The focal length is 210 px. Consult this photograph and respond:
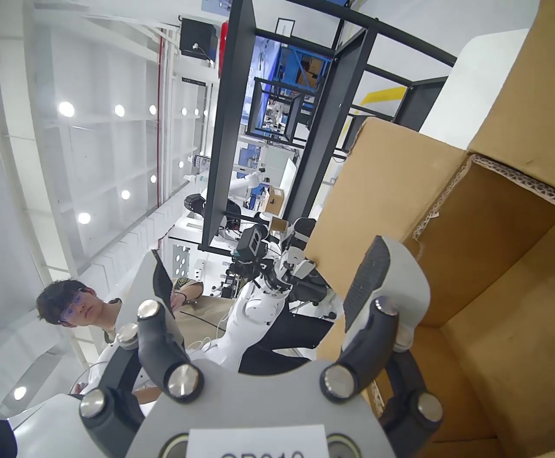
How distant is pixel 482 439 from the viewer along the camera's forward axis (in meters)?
0.19

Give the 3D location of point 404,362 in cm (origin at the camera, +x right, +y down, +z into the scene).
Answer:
(5.0, 5.1, 7.8)

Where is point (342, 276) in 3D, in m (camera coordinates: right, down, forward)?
(0.098, 0.068, 0.297)

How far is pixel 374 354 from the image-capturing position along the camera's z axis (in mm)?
65

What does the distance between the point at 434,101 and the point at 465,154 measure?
769 millimetres

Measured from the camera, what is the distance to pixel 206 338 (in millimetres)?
776

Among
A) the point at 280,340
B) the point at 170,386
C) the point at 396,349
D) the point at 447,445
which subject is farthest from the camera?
the point at 280,340

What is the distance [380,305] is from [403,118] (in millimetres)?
1050

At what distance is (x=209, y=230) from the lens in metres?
0.75

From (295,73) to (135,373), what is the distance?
2917 mm

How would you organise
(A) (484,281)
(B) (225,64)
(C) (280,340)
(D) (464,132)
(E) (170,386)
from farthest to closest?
1. (C) (280,340)
2. (B) (225,64)
3. (D) (464,132)
4. (A) (484,281)
5. (E) (170,386)

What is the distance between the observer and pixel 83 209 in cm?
364.7

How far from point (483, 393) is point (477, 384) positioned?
0.01m

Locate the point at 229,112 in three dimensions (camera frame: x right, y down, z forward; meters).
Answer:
(-0.135, -0.355, 0.638)

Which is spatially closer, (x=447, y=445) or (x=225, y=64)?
(x=447, y=445)

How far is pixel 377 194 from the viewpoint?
0.791 ft

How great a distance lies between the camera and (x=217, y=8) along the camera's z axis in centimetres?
240.3

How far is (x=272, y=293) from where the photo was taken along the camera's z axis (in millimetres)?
470

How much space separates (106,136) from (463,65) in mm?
5085

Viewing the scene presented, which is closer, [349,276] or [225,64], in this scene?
[349,276]

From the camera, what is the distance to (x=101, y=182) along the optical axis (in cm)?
394.2

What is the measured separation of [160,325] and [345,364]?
0.06 metres

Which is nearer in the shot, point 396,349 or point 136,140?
point 396,349
